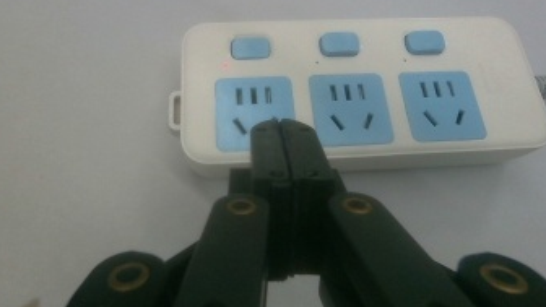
Operator: Compute the real length of the white power strip.
A: 0.27 m
B: 0.18 m
C: 0.66 m
D: 0.42 m
Robot: B: 0.18 m
Operator: The white power strip width?
A: 0.04 m
B: 0.21 m
C: 0.12 m
D: 0.07 m
Robot: D: 0.07 m
Operator: How far from the camera would you say the blue switch at pixel 424,41 is?
A: 0.17 m
B: 0.32 m
Robot: A: 0.17 m
Operator: distance from camera to the white power strip?
A: 0.04 m
B: 0.02 m
C: 0.16 m
D: 0.08 m
Robot: C: 0.16 m
